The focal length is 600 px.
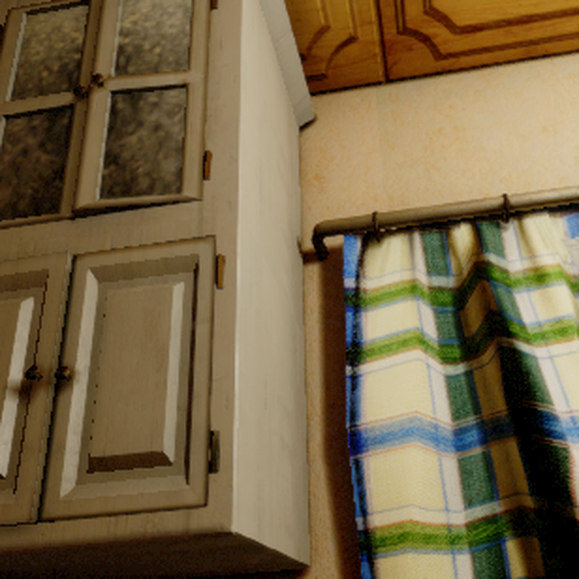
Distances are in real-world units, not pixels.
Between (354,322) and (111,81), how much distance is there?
690mm

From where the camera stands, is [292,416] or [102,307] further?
[292,416]

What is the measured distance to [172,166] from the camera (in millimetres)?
1221

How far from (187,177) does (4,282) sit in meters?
0.37

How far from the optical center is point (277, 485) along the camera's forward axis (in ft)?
3.49

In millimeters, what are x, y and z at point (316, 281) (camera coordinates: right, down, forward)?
(78, -11, 1616)

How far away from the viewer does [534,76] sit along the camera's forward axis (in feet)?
5.89

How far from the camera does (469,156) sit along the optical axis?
5.59ft

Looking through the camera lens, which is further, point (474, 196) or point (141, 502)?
point (474, 196)

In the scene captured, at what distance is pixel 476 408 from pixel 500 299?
0.25 m

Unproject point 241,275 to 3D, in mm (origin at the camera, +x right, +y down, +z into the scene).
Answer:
(-76, -15, 1063)

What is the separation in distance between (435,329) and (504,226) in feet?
1.04

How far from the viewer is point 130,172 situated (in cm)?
123

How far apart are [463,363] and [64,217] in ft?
2.87

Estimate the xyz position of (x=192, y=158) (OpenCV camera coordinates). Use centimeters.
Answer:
(-17, -23, 121)

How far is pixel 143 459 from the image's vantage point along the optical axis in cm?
92

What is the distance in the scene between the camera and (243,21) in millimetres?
1382

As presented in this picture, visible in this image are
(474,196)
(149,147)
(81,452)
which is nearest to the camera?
(81,452)

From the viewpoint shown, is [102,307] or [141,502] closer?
[141,502]

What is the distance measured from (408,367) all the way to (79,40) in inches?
39.1

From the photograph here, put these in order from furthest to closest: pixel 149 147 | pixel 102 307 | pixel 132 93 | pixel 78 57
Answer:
1. pixel 78 57
2. pixel 132 93
3. pixel 149 147
4. pixel 102 307

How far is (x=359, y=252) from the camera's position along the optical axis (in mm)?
1532

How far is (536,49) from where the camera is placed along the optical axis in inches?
70.9
